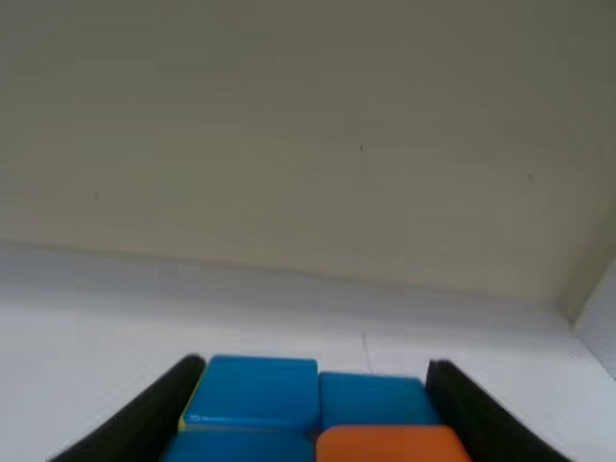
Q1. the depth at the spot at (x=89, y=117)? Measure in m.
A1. The distance from the camera to the spot at (x=89, y=117) is 0.258 metres.

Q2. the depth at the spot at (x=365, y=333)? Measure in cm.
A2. The z-distance from the camera to the spot at (x=365, y=333) is 28.8 centimetres.

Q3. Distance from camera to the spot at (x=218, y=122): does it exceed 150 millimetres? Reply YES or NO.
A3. YES.

